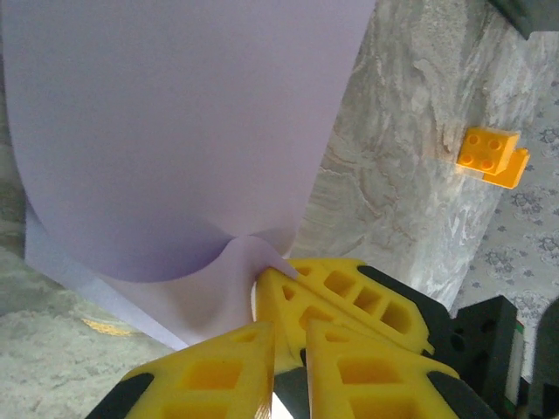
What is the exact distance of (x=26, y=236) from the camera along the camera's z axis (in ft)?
0.242

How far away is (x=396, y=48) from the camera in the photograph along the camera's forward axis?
0.157 meters

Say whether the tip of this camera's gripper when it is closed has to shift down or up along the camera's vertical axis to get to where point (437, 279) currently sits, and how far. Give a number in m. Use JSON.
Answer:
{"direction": "down", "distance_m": 0.050}

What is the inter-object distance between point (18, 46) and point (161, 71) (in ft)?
0.092

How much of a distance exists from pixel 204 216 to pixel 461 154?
25.7 cm

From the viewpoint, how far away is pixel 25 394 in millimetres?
87

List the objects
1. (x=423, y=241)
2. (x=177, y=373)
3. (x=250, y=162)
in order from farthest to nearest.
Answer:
1. (x=423, y=241)
2. (x=250, y=162)
3. (x=177, y=373)

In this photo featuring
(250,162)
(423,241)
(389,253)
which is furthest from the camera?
(423,241)

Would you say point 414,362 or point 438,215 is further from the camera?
point 438,215

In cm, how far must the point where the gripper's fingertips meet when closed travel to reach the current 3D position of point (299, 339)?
1.8

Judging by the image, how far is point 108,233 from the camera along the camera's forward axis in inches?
3.44

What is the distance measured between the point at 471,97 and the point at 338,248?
0.560 feet

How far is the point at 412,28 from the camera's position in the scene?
16.0 centimetres

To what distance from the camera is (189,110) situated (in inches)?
3.61

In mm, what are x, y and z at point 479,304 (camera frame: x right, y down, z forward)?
(82, 39, 142)

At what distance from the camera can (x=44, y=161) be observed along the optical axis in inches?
2.81

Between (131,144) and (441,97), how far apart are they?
200 millimetres

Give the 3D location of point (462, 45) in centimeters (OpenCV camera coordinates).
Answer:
(11.1, -10.2, 21.1)

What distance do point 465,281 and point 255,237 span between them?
2.094 ft

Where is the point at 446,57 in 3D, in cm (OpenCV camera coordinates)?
(9.6, -9.0, 20.0)

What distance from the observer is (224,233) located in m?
0.118

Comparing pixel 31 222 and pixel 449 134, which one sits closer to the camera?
pixel 31 222

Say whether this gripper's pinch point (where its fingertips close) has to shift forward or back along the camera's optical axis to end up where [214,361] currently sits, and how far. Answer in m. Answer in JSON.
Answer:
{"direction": "back", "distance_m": 0.023}

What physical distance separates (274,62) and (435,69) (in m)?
0.130

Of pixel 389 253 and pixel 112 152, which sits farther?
pixel 389 253

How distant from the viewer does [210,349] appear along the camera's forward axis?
7.3cm

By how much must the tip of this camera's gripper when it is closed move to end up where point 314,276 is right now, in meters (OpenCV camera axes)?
(0.011, -0.010, 0.038)
